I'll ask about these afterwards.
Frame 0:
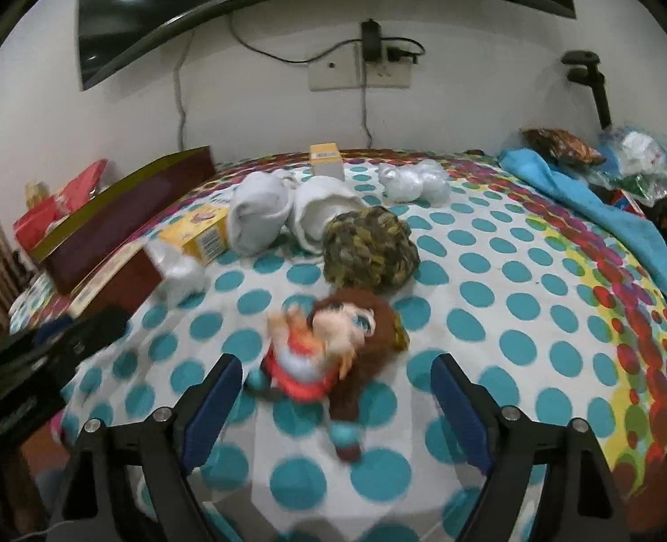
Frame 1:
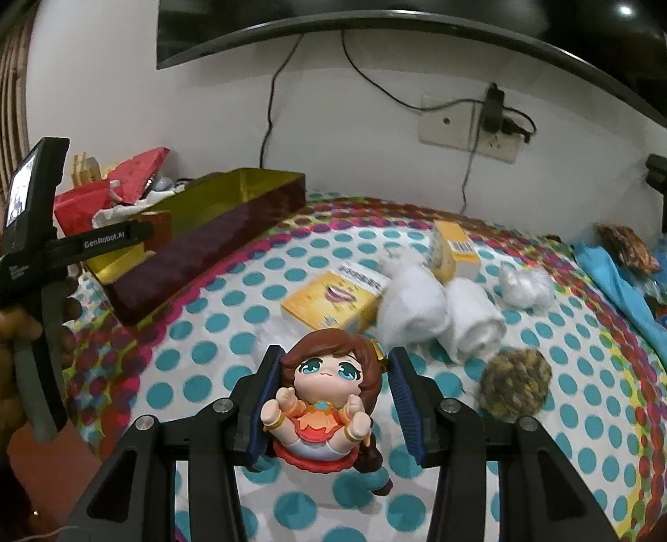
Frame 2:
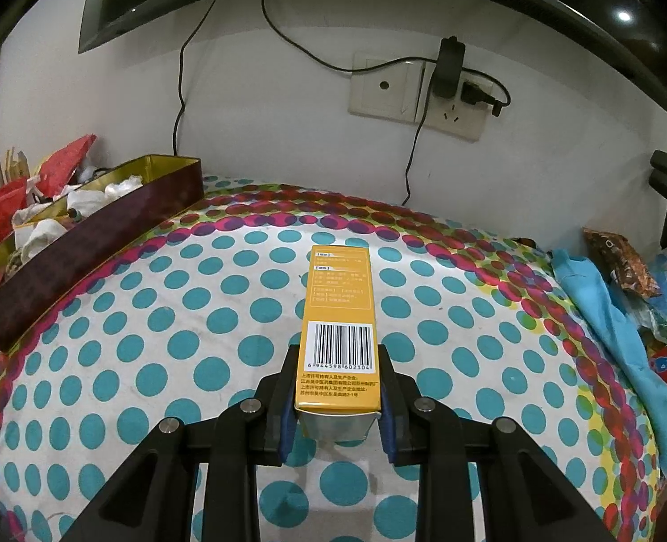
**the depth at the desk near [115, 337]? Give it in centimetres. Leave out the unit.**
15.4

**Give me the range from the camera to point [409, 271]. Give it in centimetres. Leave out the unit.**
24.9

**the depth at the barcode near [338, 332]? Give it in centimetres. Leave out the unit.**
10.2

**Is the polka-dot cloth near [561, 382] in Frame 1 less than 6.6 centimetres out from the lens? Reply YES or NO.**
NO

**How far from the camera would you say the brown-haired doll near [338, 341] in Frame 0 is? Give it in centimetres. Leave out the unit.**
9.2

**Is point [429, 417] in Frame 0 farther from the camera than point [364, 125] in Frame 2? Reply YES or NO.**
NO

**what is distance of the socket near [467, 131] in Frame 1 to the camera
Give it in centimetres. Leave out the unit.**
36.6

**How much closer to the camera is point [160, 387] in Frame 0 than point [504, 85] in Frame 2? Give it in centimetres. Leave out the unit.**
10.6

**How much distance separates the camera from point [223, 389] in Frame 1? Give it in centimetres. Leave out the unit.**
17.5

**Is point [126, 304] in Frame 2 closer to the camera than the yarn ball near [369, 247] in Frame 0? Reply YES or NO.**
NO

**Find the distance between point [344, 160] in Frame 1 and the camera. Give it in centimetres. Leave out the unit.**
47.5

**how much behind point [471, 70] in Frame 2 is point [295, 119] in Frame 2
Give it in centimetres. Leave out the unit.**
10.3

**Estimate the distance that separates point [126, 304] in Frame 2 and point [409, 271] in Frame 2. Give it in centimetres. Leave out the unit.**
25.5

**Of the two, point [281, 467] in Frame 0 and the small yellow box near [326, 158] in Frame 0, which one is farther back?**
small yellow box near [326, 158] in Frame 0

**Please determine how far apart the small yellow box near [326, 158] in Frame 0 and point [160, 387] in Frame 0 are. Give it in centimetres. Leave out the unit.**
22.8

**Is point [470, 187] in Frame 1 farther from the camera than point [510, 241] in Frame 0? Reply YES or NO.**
YES

